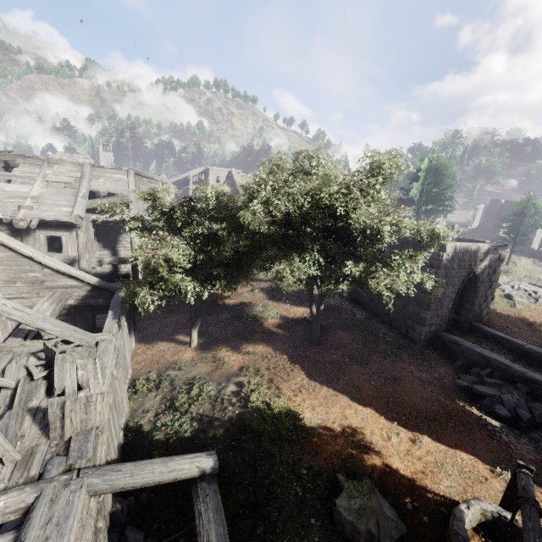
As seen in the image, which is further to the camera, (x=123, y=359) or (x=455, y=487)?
(x=123, y=359)

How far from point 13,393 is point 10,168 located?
17.8m

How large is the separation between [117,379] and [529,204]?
123ft

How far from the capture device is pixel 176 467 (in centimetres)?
538

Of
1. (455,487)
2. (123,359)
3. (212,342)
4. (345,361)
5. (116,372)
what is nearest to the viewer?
(455,487)

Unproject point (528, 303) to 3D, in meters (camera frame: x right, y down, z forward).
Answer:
(18.91, 2.39, 19.88)

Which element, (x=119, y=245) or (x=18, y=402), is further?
(x=119, y=245)

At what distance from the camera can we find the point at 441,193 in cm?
2642

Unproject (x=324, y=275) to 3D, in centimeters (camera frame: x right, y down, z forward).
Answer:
(211, 18, 1062)

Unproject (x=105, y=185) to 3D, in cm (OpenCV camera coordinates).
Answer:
(-1020, -524, 1669)

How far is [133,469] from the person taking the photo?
505cm

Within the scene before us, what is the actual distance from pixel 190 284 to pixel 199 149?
249 ft

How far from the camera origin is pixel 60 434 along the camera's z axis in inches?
214

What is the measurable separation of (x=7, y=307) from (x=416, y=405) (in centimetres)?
1309

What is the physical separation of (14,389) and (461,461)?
12.0 m

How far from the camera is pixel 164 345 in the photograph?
13.9 m

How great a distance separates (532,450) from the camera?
880 centimetres

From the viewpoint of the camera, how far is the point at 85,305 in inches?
480

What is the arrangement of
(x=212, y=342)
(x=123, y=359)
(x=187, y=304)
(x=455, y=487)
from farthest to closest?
(x=187, y=304) → (x=212, y=342) → (x=123, y=359) → (x=455, y=487)

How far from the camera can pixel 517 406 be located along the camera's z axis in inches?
400

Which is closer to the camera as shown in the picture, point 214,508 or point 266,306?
point 214,508

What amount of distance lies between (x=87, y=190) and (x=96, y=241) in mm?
4138

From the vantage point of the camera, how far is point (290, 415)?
882cm
